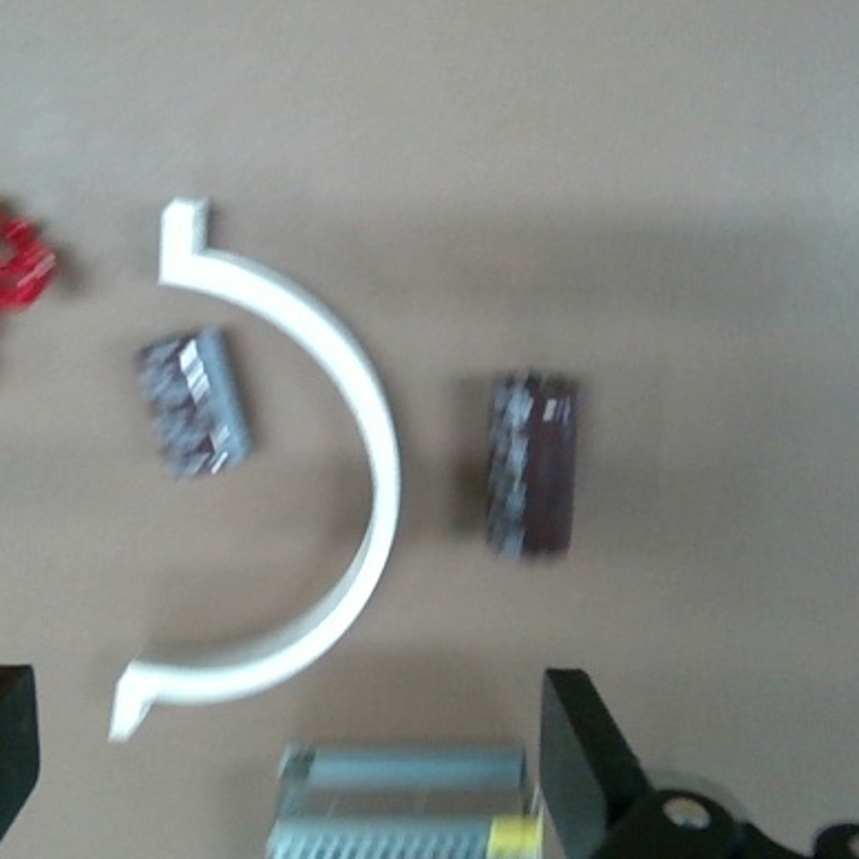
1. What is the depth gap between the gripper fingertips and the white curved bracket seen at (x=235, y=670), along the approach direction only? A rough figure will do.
15 centimetres
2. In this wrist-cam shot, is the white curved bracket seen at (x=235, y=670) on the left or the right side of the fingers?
left
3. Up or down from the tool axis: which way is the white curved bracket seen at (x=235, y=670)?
down
